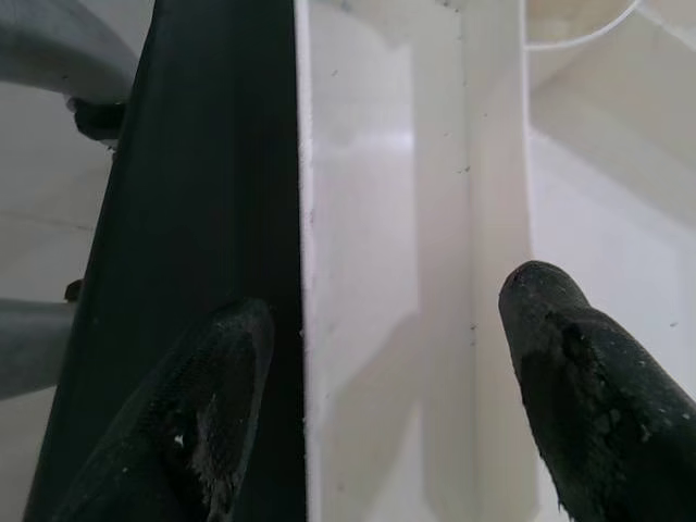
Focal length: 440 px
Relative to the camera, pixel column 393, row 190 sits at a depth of 7.0 in.
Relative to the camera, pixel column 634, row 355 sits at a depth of 2.5 in.
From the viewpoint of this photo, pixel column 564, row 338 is 2.8 in away.
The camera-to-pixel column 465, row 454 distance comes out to 6.7 in.
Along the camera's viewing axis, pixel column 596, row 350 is 2.5 in out.
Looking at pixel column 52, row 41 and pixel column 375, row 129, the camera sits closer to pixel column 375, row 129.
